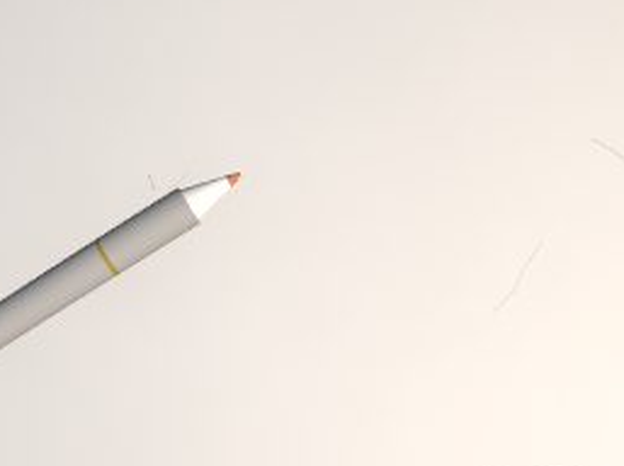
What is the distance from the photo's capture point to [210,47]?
19.2 cm

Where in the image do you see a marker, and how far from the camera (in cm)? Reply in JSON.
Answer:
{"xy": [83, 270], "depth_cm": 17.9}

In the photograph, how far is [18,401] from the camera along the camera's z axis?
0.189 meters

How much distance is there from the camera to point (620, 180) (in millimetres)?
219

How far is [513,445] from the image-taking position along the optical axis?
0.219m

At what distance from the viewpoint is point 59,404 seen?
0.191 meters

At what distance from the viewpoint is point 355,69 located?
0.201 meters

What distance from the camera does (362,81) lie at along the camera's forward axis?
20.1 centimetres
